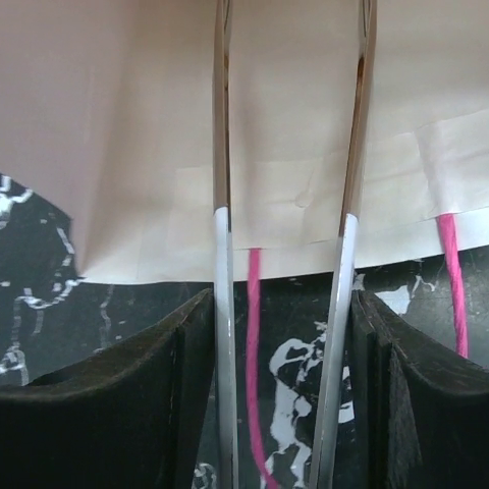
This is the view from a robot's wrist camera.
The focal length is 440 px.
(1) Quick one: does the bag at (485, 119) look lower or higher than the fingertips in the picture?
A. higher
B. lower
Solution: A
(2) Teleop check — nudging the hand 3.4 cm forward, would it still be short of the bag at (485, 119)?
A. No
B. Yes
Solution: B
